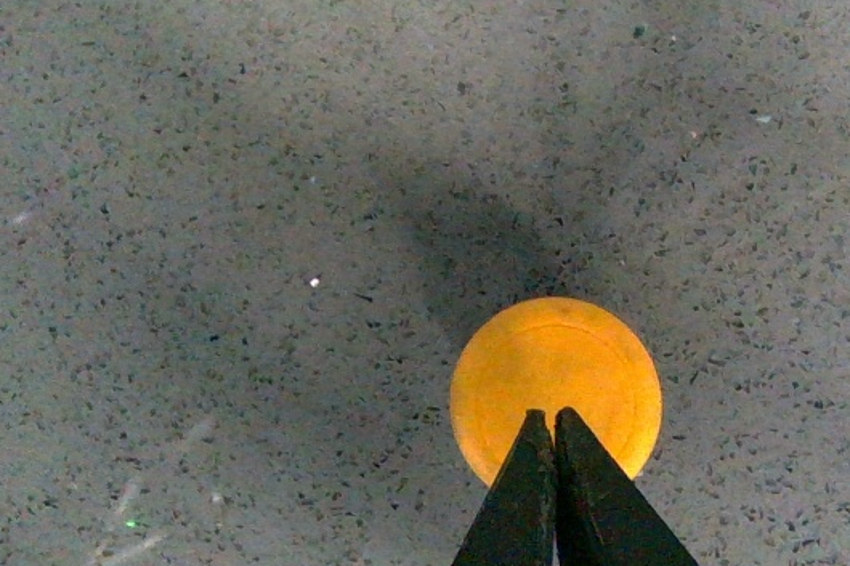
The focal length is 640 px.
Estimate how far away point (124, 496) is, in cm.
19.1
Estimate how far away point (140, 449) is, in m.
0.192
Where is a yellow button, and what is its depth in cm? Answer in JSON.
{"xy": [549, 356], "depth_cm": 11.3}
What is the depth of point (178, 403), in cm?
19.2
